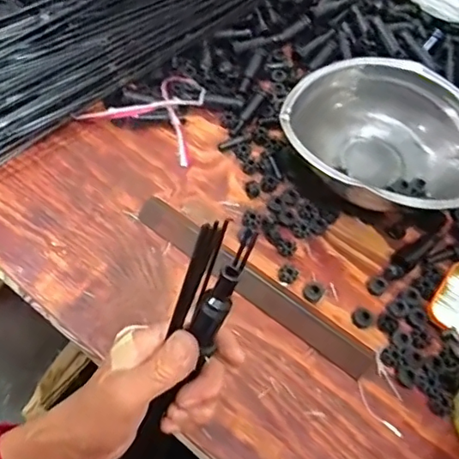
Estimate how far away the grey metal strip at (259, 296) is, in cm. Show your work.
Edges: (143, 205), (370, 369)
Real span ≈ 27.7 cm
Apparent span = √((370 − 143)² + (369 − 205)²) = 280 px
Focal length ≈ 540 px
Distance from the camera = focal length × real span / apparent span = 540 × 27.7 / 280 = 53.4 cm
